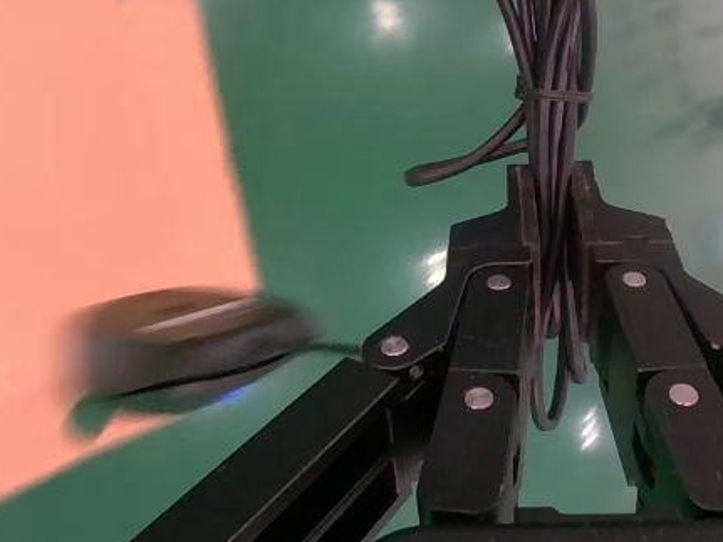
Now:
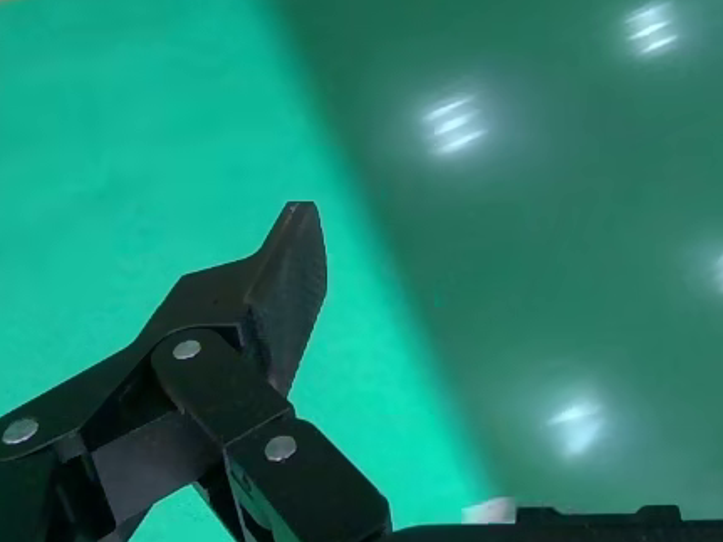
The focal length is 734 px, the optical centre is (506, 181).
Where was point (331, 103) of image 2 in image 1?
out of view
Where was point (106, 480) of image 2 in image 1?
on the gripper
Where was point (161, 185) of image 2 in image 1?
out of view
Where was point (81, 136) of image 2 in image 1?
out of view
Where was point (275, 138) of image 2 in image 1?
out of view
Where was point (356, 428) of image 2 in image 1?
out of view
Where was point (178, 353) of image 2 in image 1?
on the gripper
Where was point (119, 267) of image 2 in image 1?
out of view
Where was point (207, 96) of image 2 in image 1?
out of view
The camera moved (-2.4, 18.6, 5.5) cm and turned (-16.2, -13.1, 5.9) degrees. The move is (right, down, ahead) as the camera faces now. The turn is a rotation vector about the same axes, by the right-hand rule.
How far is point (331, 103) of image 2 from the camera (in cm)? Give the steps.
Same point in image 1: out of view, so can't triangulate
Depth ~ 50.5 cm
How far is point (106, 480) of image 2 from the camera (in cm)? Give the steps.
Same point in image 1: it moves with the camera, so can't triangulate
Depth ~ 9.1 cm
